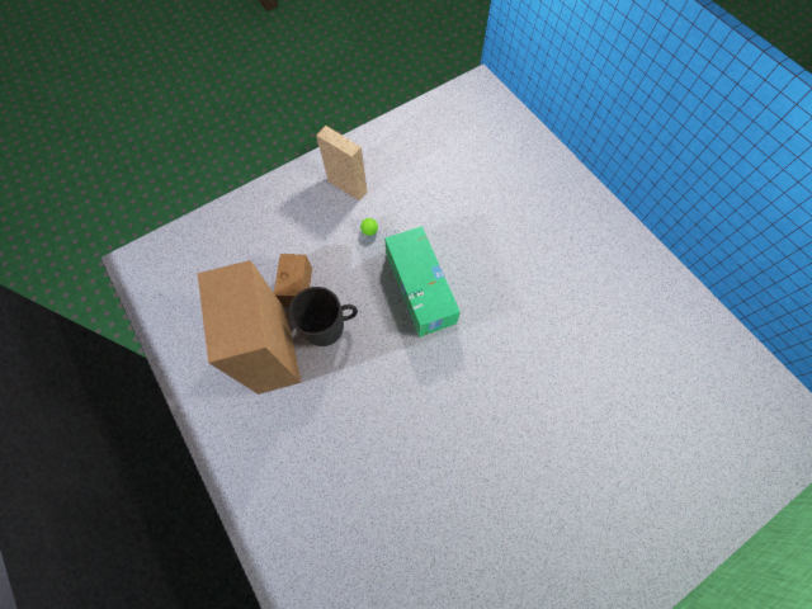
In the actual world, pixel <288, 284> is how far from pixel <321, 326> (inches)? 4 inches
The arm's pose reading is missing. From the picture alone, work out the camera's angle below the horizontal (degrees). 68 degrees
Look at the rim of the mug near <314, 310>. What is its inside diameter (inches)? 4 inches
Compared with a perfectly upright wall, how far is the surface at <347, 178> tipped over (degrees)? 0 degrees
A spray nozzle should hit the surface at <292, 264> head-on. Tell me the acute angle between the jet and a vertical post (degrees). 0 degrees
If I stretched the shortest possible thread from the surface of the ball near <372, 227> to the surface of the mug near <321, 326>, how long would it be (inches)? 7 inches
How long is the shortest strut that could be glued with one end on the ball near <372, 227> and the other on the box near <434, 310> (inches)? 2 inches
